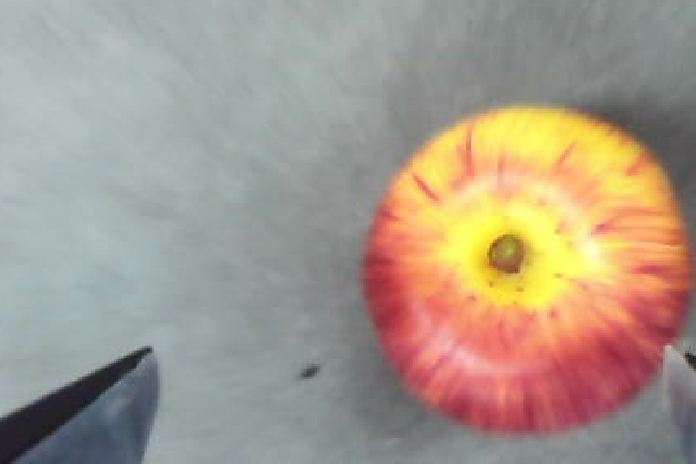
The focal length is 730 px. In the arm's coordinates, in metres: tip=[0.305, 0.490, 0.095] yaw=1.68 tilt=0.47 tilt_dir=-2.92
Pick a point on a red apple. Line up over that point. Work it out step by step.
Red apple: at (526, 265)
Spot straight below the gripper: (423, 362)
Offset right in the image ≈ 0.020 m
Offset up in the image ≈ 0.020 m
Image right, in the arm's axes = (cos(yaw), sin(yaw)) = (cos(1.68), sin(1.68)) = (-0.109, 0.994)
Image up, in the arm's axes = (-sin(yaw), cos(yaw)) = (-0.994, -0.109)
Move = offset right * image right + offset up * image up = 0.020 * (-0.109, 0.994) + 0.020 * (-0.994, -0.109) = (-0.022, 0.018) m
Target = tip + move = (0.305, 0.490) + (-0.022, 0.018) = (0.283, 0.508) m
Length of the move = sqrt((-0.022)^2 + 0.018^2) = 0.028 m
Lined up before moving (within 0.02 m)? 0.028 >= 0.02, so no
